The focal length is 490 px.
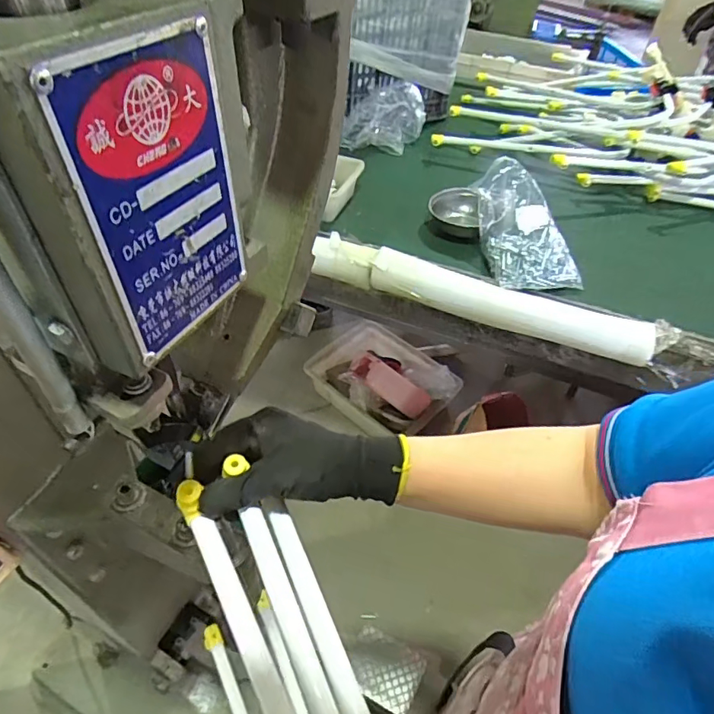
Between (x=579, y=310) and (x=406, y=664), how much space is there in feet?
2.727

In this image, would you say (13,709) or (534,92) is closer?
(13,709)

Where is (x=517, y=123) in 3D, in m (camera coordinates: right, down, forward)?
(0.463, -0.674, 1.418)

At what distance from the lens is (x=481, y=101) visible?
1632 millimetres

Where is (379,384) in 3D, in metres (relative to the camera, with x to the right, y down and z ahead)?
(0.078, 0.097, 1.708)

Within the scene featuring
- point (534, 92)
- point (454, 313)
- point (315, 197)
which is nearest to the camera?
point (315, 197)

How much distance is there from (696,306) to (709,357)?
179mm

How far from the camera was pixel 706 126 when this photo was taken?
1.385m

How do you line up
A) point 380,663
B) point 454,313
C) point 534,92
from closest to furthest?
point 454,313 < point 380,663 < point 534,92

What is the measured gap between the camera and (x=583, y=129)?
1.323 meters

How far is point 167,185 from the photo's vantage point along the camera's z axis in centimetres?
17.6

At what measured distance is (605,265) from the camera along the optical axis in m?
1.007

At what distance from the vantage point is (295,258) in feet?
0.912

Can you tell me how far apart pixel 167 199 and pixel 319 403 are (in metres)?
1.768

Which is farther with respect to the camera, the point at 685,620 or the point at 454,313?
the point at 454,313

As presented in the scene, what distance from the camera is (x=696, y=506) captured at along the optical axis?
0.685ft

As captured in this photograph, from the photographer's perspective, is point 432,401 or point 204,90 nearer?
point 204,90

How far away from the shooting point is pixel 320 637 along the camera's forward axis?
1.102 ft

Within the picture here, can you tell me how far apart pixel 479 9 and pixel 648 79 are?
3.370 feet

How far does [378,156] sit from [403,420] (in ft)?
2.854

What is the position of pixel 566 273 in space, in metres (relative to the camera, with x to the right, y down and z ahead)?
(0.389, -0.155, 0.911)

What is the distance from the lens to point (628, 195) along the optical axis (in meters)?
1.225

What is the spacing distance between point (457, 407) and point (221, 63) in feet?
6.792
